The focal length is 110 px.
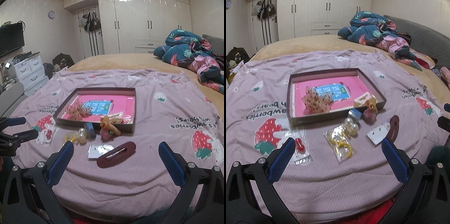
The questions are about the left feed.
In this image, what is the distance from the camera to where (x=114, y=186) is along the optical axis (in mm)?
192

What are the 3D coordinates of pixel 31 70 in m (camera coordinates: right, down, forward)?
(-1.207, -0.620, 1.135)

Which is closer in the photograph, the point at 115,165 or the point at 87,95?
the point at 115,165

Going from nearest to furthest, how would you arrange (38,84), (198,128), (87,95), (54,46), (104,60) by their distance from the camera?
(198,128), (87,95), (104,60), (38,84), (54,46)

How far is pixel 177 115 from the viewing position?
33.8 cm

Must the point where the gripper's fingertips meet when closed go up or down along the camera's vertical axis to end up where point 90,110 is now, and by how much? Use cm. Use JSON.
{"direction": "up", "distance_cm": 4.3}

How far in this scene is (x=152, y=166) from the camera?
21.7 centimetres

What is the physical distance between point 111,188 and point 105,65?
39.91 inches

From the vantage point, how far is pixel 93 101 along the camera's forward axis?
47.4cm

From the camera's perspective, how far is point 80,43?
2811mm

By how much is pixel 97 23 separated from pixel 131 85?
3100 mm

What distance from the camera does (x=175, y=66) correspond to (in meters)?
0.92

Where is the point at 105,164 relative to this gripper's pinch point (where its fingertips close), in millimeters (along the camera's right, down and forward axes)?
(-22, 91, 109)

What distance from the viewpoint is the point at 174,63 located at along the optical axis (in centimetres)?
92.6

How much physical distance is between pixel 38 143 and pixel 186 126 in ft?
1.72

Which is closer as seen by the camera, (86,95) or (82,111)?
(82,111)

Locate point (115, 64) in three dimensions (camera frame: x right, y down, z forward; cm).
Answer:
(3.0, -49.5, 101.3)

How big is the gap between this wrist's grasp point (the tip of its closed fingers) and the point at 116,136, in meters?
0.19

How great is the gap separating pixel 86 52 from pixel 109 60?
2.44 m

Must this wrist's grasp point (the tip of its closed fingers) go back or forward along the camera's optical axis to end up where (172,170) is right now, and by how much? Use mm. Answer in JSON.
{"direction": "back", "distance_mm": 57}

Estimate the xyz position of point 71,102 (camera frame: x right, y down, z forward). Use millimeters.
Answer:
(-198, -48, 490)

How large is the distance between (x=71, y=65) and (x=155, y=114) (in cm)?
229.6

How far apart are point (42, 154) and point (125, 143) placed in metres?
0.26

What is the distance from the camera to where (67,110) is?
0.38 meters

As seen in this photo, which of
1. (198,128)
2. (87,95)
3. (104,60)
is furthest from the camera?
(104,60)

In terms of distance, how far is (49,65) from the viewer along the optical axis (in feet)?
5.20

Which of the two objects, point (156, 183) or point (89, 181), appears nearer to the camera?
point (156, 183)
